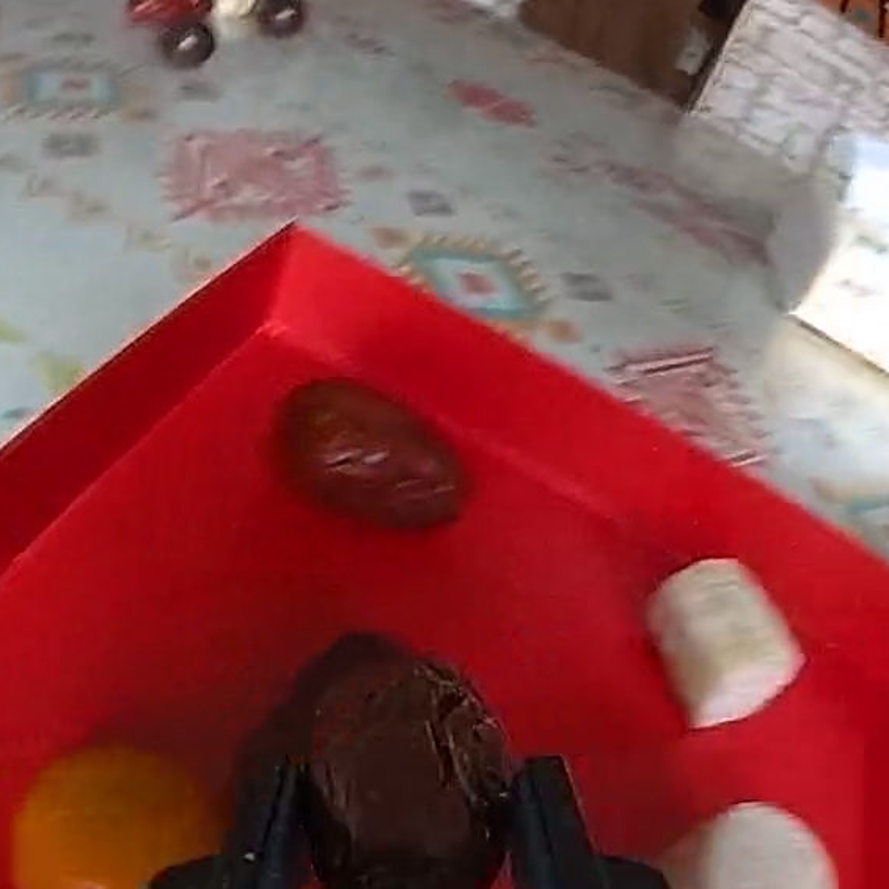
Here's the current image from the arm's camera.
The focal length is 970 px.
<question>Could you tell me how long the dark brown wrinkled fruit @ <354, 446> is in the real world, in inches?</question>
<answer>1.8 inches</answer>
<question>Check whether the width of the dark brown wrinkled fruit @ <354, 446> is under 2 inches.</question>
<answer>Yes</answer>
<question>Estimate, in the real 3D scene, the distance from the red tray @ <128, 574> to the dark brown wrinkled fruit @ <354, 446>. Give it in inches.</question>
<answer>2.2 inches</answer>
